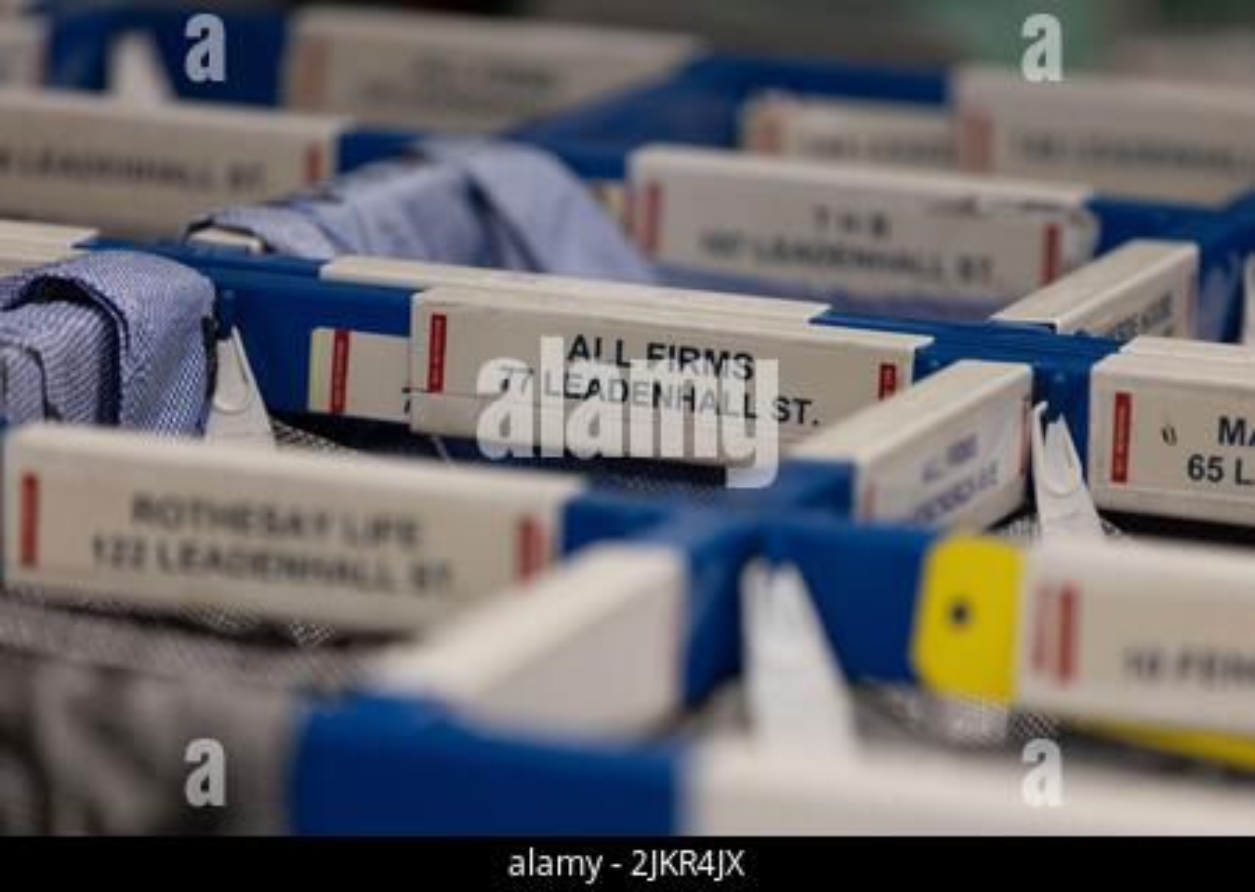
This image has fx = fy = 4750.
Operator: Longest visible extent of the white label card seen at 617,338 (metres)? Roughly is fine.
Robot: 0.2
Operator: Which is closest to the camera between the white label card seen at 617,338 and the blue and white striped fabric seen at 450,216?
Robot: white label card
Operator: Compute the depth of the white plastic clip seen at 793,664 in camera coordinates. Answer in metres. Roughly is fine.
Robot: 1.5
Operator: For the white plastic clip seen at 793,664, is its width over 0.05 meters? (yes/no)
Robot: no
